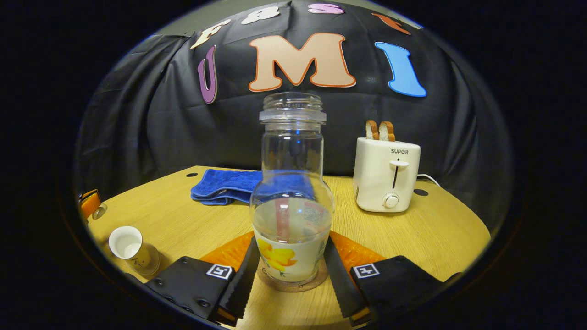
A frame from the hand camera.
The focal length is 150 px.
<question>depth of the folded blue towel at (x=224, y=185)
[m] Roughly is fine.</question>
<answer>0.29 metres</answer>
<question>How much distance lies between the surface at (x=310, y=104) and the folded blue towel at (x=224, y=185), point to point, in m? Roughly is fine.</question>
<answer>0.28 metres</answer>
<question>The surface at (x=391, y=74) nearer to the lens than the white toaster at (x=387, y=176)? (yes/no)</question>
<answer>no</answer>
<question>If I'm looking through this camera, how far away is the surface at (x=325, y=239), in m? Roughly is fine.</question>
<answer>0.10 metres</answer>
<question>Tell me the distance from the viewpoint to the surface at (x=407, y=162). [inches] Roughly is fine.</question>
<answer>8 inches</answer>
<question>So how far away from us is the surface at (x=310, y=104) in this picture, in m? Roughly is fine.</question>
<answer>0.08 metres</answer>
